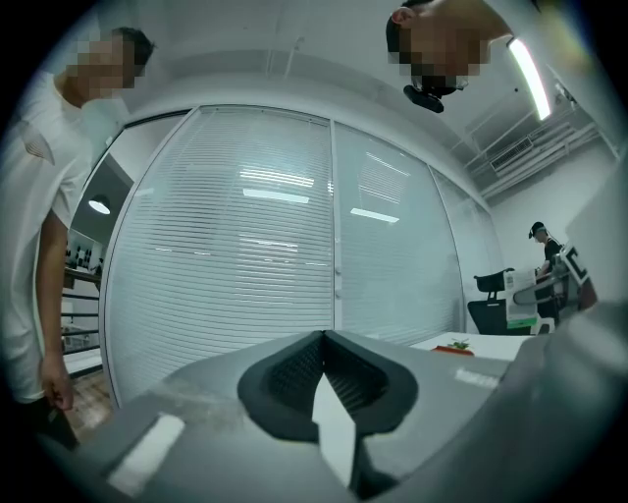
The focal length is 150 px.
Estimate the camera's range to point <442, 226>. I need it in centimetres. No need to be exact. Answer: 94 cm
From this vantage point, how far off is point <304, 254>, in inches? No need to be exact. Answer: 24 in
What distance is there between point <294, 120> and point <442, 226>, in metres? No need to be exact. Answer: 1.36 m
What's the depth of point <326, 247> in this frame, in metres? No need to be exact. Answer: 0.64 m
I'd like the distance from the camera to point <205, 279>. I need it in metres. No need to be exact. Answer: 0.49 m
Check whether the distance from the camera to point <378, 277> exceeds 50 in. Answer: no
